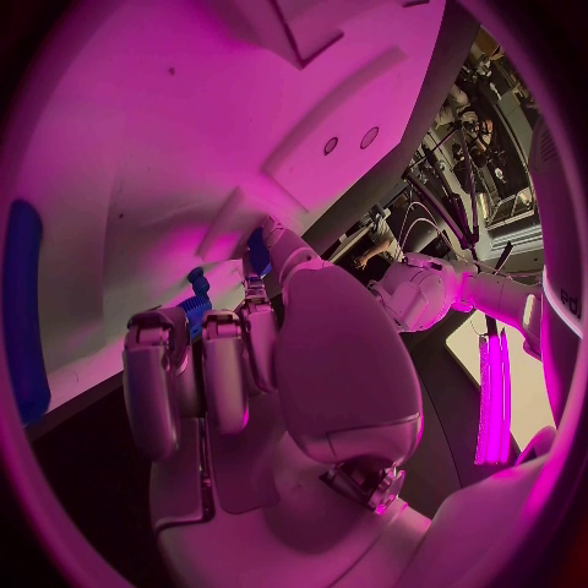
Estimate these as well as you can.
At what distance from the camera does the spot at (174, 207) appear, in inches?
It's about 2.5 in away.
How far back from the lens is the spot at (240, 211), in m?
I'd estimate 0.094 m.
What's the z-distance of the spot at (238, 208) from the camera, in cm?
Close to 9.1 cm.
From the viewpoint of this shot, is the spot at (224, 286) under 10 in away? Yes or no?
yes
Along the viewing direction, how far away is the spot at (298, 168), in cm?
Looks like 9.5 cm.
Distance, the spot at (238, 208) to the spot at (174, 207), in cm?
Estimated: 3.8 cm.
